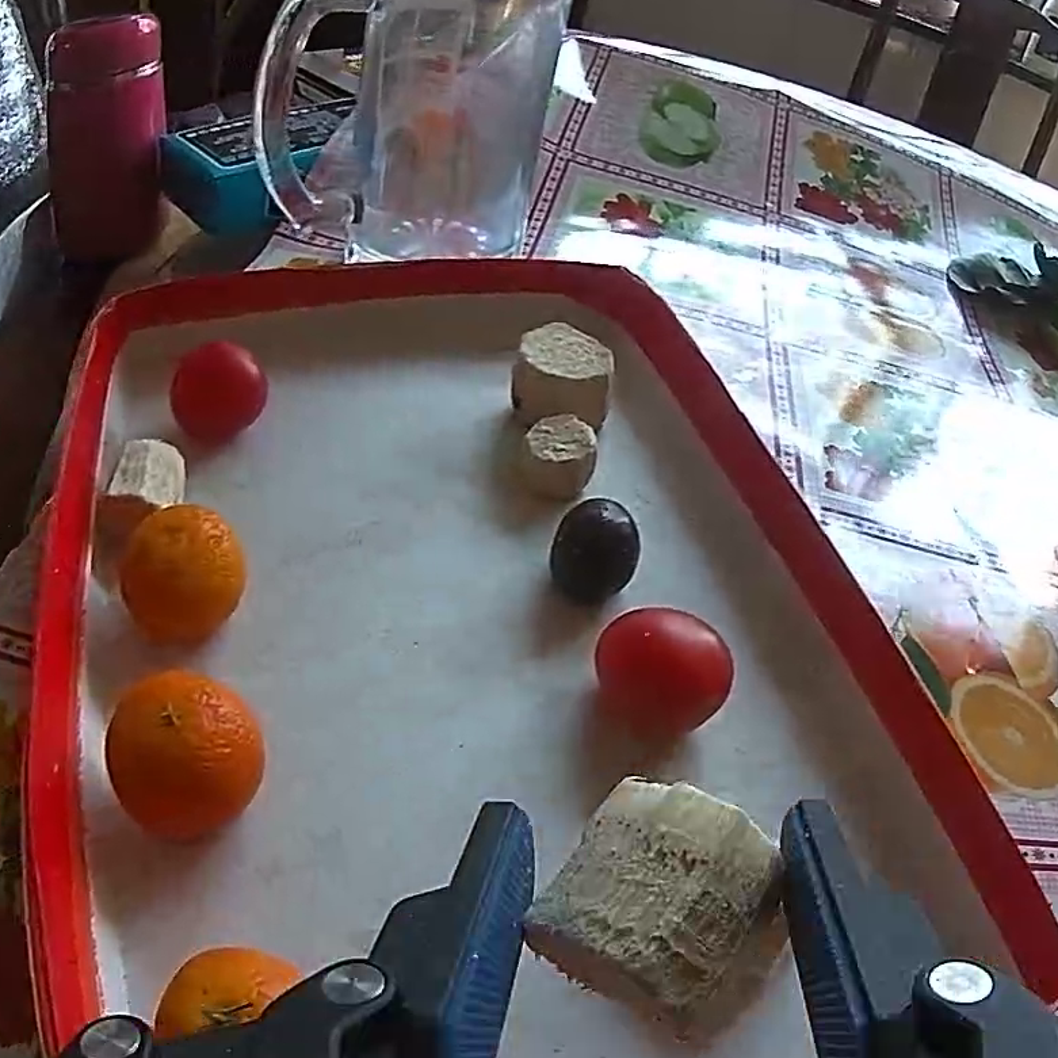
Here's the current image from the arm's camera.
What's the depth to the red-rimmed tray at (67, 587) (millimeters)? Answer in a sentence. The red-rimmed tray at (67, 587) sits 170 mm from the camera.
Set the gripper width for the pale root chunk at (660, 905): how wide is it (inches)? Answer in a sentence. The width across the pale root chunk at (660, 905) works out to 1.0 in.
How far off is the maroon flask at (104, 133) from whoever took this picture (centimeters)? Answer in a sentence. The depth of the maroon flask at (104, 133) is 30.2 cm.
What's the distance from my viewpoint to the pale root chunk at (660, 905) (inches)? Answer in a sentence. Relative to the camera, the pale root chunk at (660, 905) sits at a depth of 4.0 in.
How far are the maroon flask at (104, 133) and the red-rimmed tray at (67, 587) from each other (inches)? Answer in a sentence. The segment joining the maroon flask at (104, 133) and the red-rimmed tray at (67, 587) has a length of 11.8 in.
